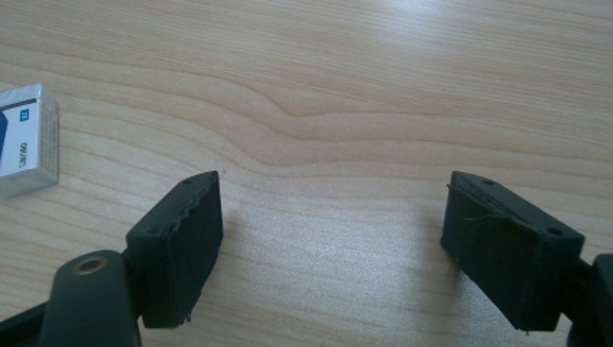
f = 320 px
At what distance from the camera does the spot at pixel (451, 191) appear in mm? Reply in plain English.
The camera is separated from the spot at pixel (451, 191) by 85 mm.
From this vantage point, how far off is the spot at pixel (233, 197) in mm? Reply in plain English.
The depth of the spot at pixel (233, 197) is 113 mm.
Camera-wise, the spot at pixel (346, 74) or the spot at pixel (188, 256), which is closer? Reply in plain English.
Comparing the spot at pixel (346, 74) with the spot at pixel (188, 256), the nearer to the camera is the spot at pixel (188, 256).
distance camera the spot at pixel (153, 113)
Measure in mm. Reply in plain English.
In this image, the depth of the spot at pixel (153, 113) is roughly 131 mm.
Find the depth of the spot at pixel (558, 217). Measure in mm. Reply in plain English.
By my estimate, the spot at pixel (558, 217) is 109 mm from the camera.
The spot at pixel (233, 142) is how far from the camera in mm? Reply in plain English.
From the viewpoint of this photo, the spot at pixel (233, 142) is 124 mm away.
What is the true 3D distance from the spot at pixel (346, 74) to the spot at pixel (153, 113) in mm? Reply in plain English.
In the real scene, the spot at pixel (346, 74) and the spot at pixel (153, 113) are separated by 85 mm, point to point.
